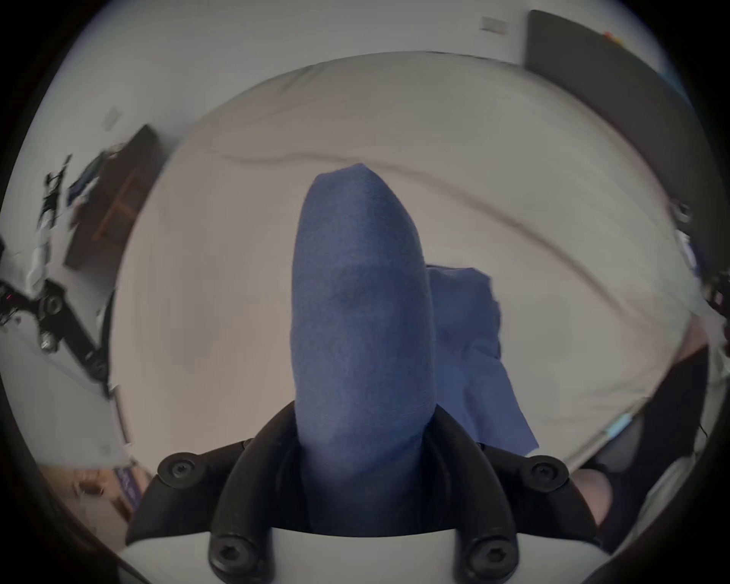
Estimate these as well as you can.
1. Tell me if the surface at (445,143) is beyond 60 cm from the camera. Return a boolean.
false
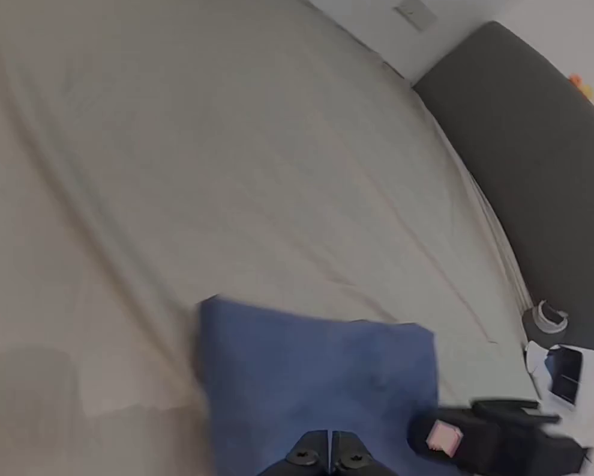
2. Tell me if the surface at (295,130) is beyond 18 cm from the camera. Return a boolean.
true
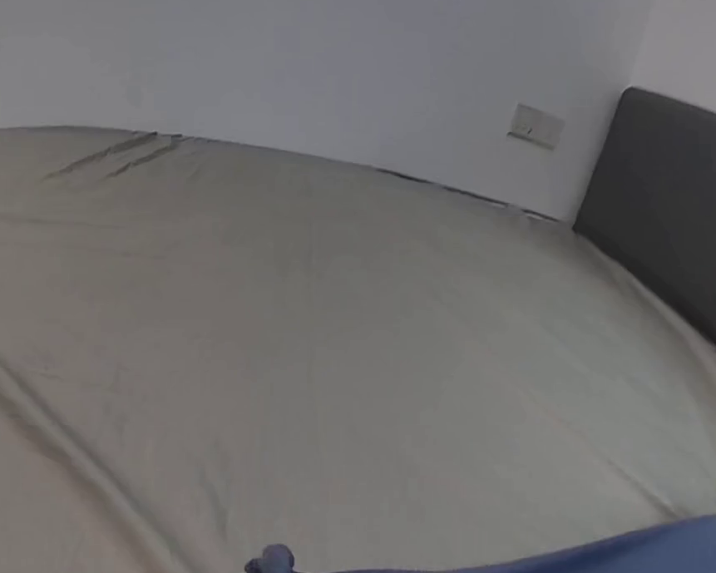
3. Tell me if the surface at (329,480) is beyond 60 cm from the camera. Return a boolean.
false
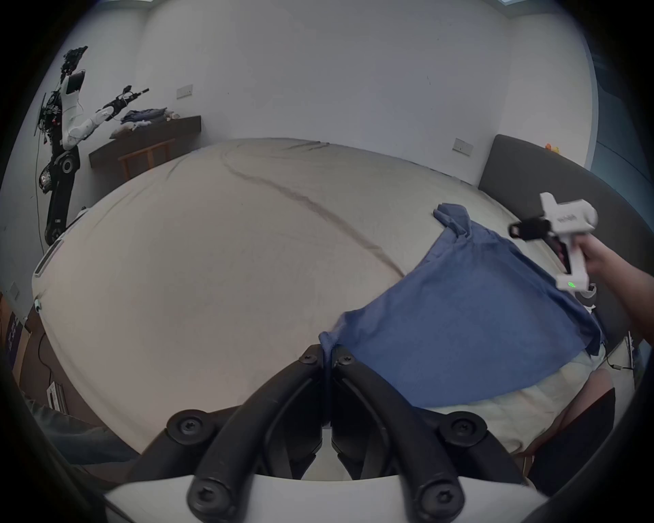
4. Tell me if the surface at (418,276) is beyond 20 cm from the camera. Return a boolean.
true
